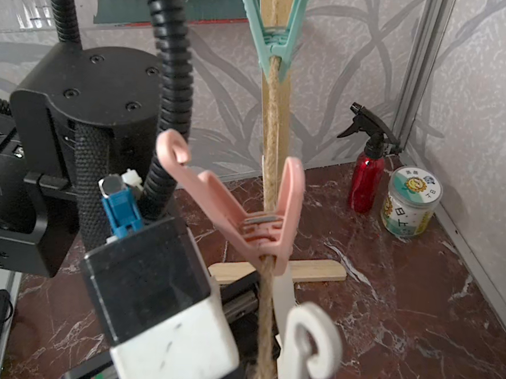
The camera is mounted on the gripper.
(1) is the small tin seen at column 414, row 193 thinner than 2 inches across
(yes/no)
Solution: no
